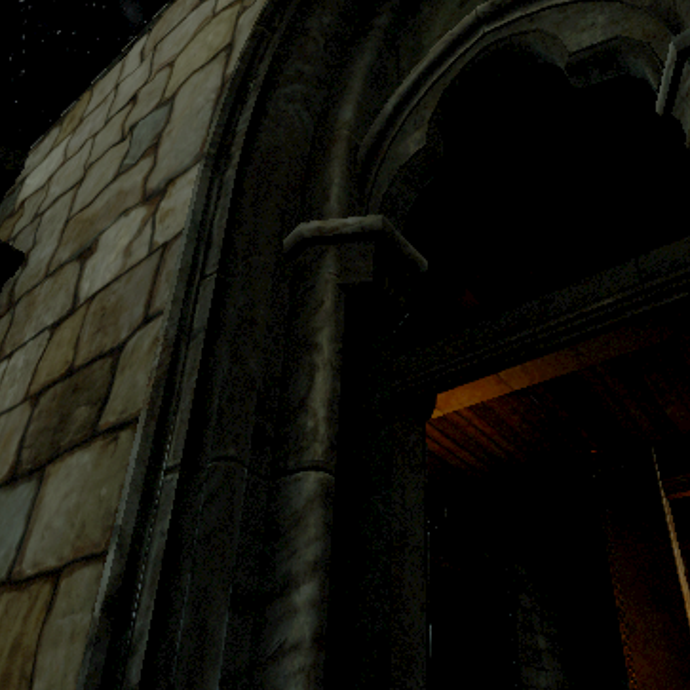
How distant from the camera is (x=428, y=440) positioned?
7.55 m

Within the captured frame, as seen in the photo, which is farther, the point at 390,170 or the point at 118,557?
the point at 390,170

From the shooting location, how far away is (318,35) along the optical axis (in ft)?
7.25

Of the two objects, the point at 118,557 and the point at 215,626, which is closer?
the point at 215,626

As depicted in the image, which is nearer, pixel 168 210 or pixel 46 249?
pixel 168 210

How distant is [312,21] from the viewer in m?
2.22

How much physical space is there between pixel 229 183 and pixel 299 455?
3.17ft

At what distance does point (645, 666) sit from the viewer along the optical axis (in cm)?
600

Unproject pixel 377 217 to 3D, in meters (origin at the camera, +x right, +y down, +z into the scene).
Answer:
(0.10, -0.34, 1.75)

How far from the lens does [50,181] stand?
12.2ft

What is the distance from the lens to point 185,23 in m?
3.32

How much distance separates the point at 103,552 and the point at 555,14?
6.17ft

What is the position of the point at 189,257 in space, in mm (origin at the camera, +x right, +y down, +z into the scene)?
(-435, -229, 1808)

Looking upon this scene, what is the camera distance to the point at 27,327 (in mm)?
2721

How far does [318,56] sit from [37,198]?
228cm

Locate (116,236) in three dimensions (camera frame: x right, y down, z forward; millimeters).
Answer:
(-871, -391, 2493)

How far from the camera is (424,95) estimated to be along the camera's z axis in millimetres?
2063

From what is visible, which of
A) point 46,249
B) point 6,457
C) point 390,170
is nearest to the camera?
point 390,170

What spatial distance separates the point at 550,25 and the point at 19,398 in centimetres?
217

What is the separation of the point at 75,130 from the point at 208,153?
228 cm

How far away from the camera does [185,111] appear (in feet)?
8.72

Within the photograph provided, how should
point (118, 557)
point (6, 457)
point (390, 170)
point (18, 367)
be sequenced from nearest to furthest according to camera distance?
point (118, 557) → point (390, 170) → point (6, 457) → point (18, 367)

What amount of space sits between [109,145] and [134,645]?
8.70 feet
